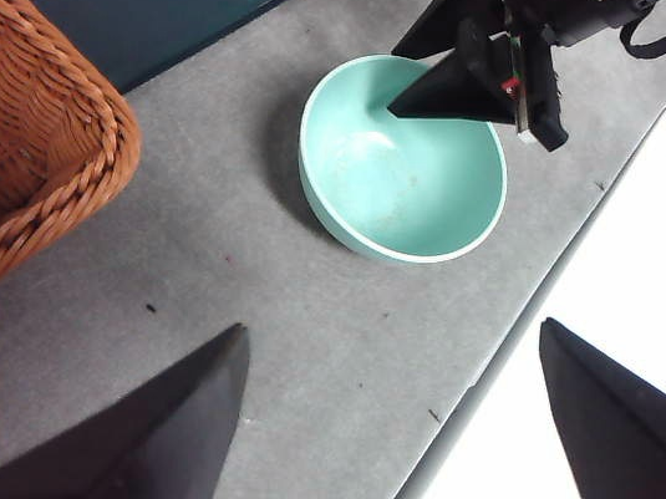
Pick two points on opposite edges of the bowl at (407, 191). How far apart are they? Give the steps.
Physical size ≈ 11.9 cm
Edge pixels: (314, 91), (481, 242)
Size in pixels = √((481 - 314)² + (242 - 91)²) = 225 px
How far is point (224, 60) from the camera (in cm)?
33.7
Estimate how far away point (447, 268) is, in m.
0.35
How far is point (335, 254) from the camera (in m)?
0.32
